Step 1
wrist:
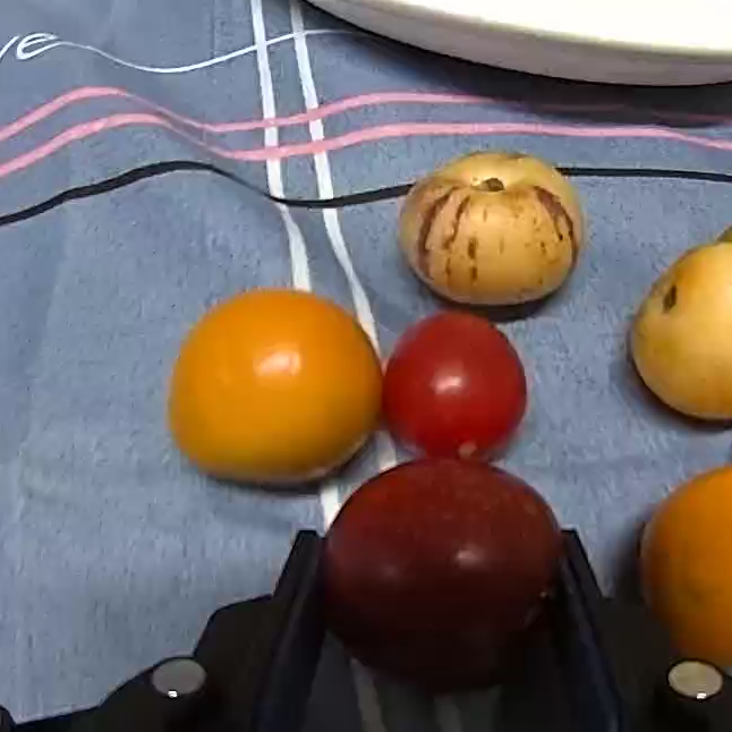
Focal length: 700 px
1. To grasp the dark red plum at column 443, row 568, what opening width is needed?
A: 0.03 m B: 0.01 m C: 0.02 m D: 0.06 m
A
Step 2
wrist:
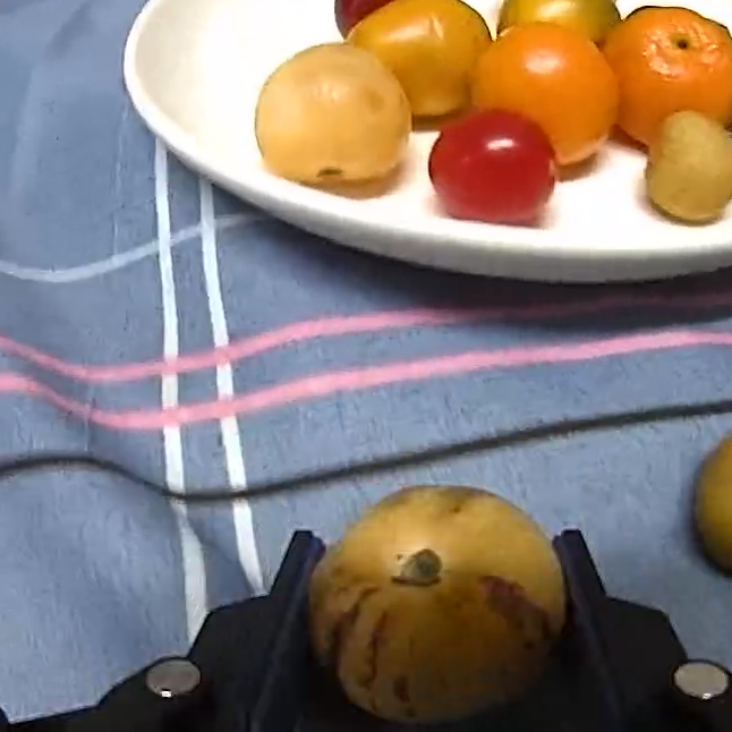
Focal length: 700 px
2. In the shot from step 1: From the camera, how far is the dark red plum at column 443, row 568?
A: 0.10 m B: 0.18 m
A
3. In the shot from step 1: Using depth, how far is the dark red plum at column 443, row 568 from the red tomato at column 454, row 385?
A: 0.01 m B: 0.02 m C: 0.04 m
C
